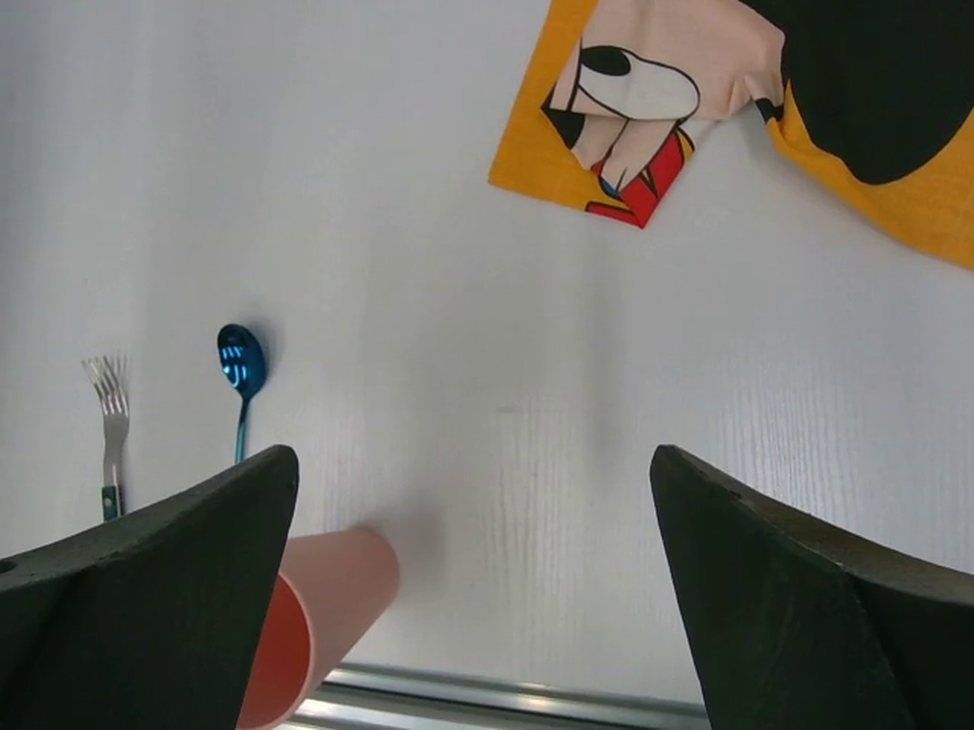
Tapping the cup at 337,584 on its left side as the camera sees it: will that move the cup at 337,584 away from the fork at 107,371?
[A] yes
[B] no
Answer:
A
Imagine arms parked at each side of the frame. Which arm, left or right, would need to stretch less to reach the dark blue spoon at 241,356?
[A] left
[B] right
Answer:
A
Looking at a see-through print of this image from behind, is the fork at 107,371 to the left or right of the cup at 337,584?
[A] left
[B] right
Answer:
B
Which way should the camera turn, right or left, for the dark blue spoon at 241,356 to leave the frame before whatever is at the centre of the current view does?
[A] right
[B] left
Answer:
A
